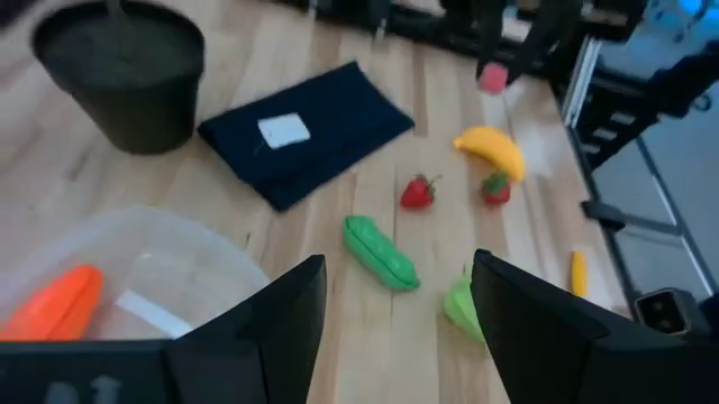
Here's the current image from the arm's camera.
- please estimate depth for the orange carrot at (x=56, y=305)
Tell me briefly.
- Somewhere near 231 mm.
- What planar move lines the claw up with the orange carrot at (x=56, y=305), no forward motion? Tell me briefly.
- Go 207 mm left and 84 mm down.
